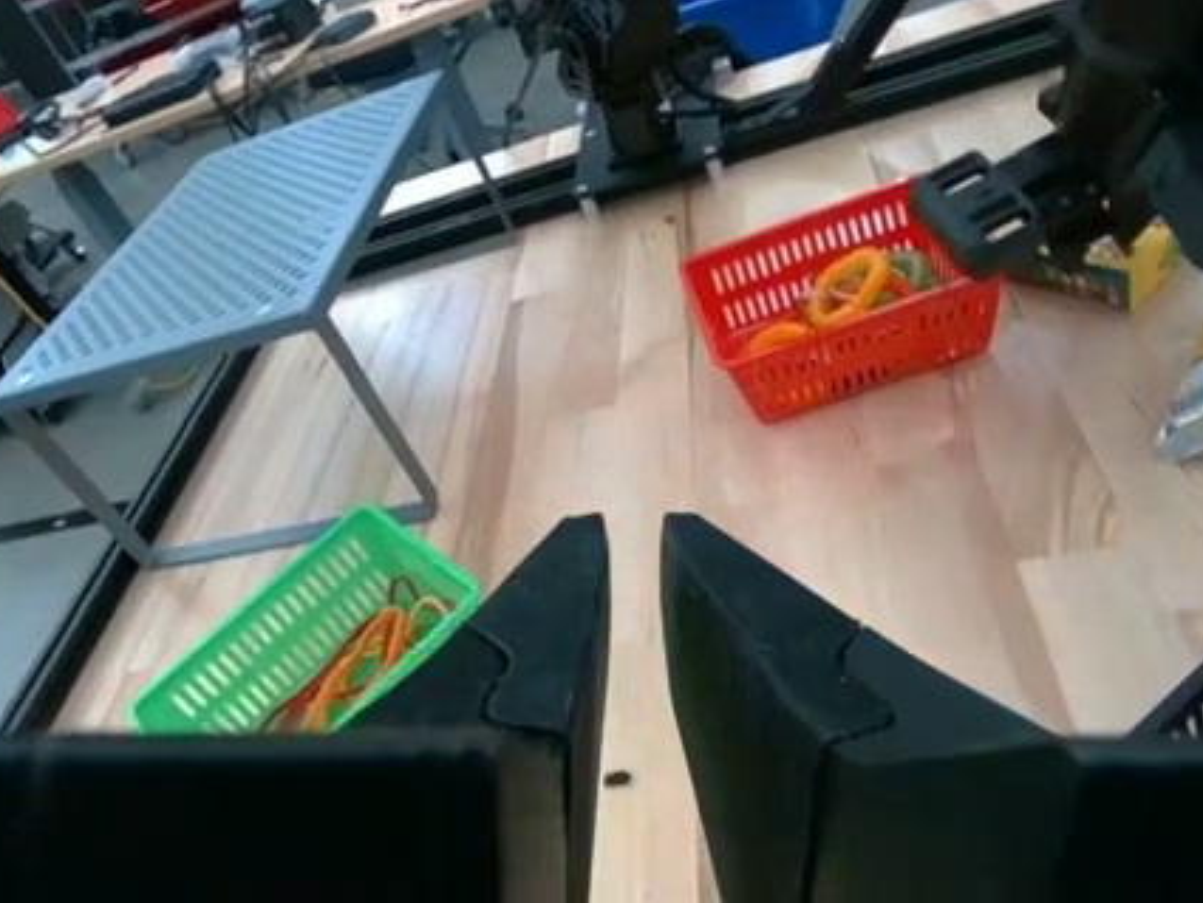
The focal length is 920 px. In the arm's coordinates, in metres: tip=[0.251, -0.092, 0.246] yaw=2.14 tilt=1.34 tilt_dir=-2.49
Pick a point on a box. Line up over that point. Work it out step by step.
Box: at (1116, 278)
Spot straight below the gripper: below the picture
Error right in the picture ≈ 0.211 m
Error up in the picture ≈ 0.334 m
Picture right, in the arm's axes = (cos(yaw), sin(yaw)) = (cos(2.14), sin(2.14)) = (-0.539, 0.842)
Picture up, in the arm's axes = (-sin(yaw), cos(yaw)) = (-0.842, -0.539)
Move = error right × picture right + error up × picture up = 0.211 × (-0.539, 0.842) + 0.334 × (-0.842, -0.539) = (-0.395, -0.002) m
Goal = tip + move = (0.251, -0.092) + (-0.395, -0.002) = (-0.144, -0.094) m
Length of the move = √((-0.395)² + (-0.002)²) = 0.395 m
Already lined up (within 0.02 m)? 0.395 ≥ 0.02, so no
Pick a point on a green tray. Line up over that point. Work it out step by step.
Green tray: at (258, 658)
Spot straight below the gripper: below the picture
Error right in the picture ≈ -0.250 m
Error up in the picture ≈ 0.234 m
Picture right, in the arm's axes = (cos(yaw), sin(yaw)) = (cos(2.14), sin(2.14)) = (-0.539, 0.842)
Picture up, in the arm's axes = (-sin(yaw), cos(yaw)) = (-0.842, -0.539)
Move = error right × picture right + error up × picture up = -0.250 × (-0.539, 0.842) + 0.234 × (-0.842, -0.539) = (-0.062, -0.337) m
Goal = tip + move = (0.251, -0.092) + (-0.062, -0.337) = (0.189, -0.429) m
Length of the move = √((-0.062)² + (-0.337)²) = 0.343 m
Already lined up (within 0.02 m)? 0.343 ≥ 0.02, so no
